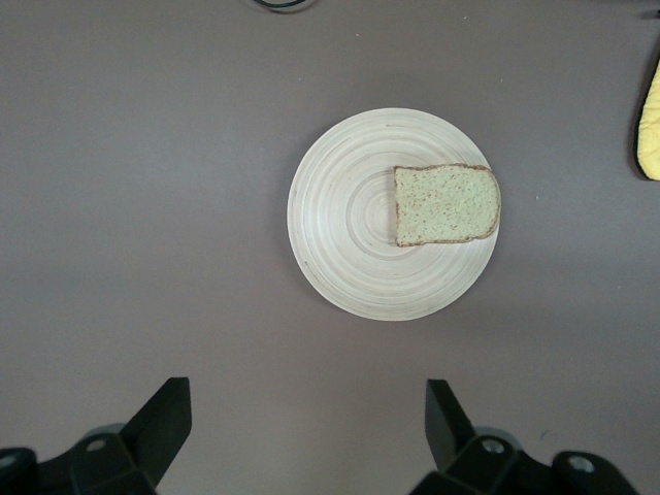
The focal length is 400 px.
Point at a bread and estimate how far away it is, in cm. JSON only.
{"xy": [446, 203], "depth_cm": 56.1}
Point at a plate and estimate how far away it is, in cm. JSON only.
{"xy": [340, 242], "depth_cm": 60.2}
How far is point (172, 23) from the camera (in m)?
0.588
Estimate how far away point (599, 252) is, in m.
0.604
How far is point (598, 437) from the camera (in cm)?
63.5
